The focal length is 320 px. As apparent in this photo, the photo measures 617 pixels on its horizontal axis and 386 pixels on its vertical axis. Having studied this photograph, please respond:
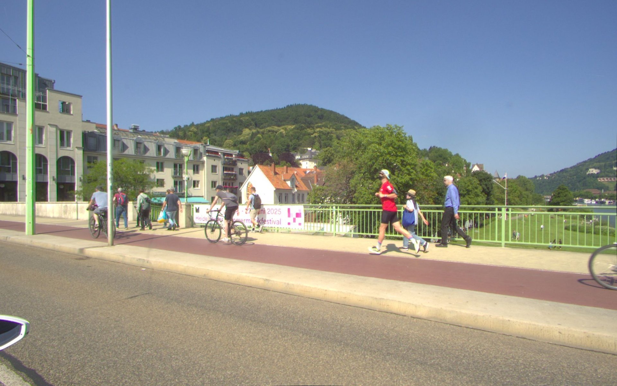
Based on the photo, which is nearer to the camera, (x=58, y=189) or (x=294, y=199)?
(x=58, y=189)

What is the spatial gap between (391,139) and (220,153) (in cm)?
3786

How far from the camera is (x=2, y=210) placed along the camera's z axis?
27.6 m

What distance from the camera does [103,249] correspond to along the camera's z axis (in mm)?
8673

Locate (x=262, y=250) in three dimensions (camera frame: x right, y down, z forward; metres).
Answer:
(-1.21, 1.29, 8.19)

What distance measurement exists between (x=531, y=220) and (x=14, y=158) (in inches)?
1953

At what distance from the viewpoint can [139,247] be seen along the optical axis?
8.90 metres

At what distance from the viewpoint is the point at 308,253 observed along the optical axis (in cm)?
768

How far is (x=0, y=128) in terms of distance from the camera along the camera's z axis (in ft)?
117

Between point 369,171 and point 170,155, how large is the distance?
36.4 metres

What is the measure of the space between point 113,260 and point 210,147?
180ft

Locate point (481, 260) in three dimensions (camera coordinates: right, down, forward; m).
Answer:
(3.69, 1.27, 6.76)

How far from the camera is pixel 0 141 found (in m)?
35.6

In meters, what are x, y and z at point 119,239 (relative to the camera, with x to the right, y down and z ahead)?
(-6.32, 1.31, 10.49)

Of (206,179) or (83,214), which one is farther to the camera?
(206,179)

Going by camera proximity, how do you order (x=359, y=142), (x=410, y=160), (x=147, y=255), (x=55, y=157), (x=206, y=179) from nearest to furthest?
(x=147, y=255), (x=410, y=160), (x=359, y=142), (x=55, y=157), (x=206, y=179)

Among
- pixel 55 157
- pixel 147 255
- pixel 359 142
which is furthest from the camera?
pixel 55 157

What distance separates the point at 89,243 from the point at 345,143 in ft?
102

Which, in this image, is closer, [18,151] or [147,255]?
[147,255]

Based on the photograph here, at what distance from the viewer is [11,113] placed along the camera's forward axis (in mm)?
36297

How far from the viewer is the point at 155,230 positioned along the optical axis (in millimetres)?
13244

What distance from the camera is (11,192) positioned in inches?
1583

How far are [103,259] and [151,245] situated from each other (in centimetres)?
125
